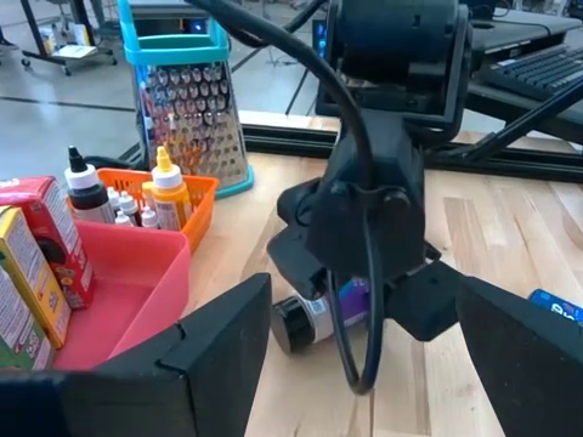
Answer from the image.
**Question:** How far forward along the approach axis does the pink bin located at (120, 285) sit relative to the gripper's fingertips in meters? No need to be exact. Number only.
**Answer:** 0.26

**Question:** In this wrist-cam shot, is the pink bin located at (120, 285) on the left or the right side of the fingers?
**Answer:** left

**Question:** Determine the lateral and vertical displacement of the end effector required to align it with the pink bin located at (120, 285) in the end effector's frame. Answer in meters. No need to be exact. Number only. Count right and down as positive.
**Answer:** [-0.22, 0.14]

